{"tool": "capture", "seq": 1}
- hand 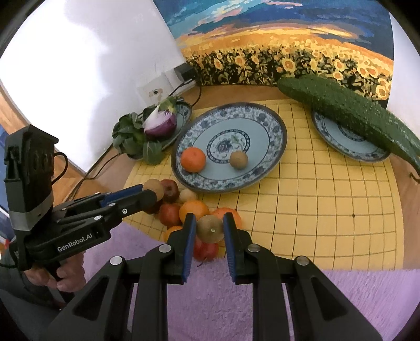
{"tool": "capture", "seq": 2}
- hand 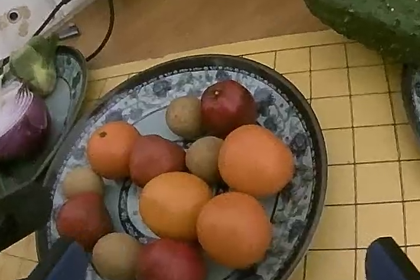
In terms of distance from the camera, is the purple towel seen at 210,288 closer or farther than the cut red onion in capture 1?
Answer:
Closer
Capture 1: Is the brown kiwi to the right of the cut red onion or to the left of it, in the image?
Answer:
Right
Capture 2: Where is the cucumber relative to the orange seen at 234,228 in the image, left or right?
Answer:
Right
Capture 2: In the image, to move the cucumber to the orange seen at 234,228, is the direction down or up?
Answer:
Down
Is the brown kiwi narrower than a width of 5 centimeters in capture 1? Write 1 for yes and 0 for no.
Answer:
1
